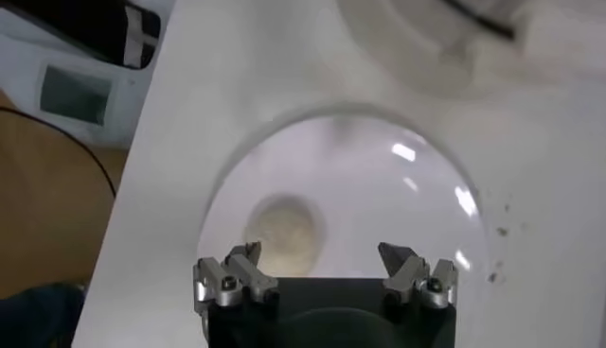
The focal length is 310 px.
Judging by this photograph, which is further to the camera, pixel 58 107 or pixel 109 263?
pixel 58 107

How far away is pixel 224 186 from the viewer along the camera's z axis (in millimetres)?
325

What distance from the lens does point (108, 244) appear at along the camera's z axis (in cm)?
32.4

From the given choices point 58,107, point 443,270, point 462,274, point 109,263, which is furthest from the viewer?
point 58,107

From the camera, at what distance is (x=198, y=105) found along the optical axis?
34.6cm

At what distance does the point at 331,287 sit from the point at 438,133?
0.282 metres

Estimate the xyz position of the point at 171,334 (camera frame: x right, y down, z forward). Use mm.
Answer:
(-141, 164, 326)

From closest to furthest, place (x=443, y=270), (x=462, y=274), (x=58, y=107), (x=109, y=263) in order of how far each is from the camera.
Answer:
(x=443, y=270) < (x=109, y=263) < (x=462, y=274) < (x=58, y=107)

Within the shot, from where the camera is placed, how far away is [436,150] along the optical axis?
1.167 ft

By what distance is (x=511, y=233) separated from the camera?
1.231 feet

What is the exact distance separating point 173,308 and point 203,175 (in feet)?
0.470

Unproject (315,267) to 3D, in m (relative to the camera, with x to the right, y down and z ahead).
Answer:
(0.010, 0.099, 0.346)

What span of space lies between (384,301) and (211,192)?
0.241 meters

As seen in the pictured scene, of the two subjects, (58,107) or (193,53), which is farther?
(58,107)

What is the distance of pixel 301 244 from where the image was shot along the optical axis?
0.345 meters

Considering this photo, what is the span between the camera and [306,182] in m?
0.347

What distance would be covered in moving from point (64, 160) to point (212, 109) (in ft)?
3.095

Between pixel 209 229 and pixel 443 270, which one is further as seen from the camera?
pixel 209 229

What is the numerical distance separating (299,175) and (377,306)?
21.4cm

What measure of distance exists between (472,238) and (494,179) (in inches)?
3.10

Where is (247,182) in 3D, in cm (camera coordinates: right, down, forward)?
(-6.2, 0.5, 33.3)

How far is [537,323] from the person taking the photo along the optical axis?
1.217ft

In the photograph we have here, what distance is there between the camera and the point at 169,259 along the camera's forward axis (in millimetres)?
331
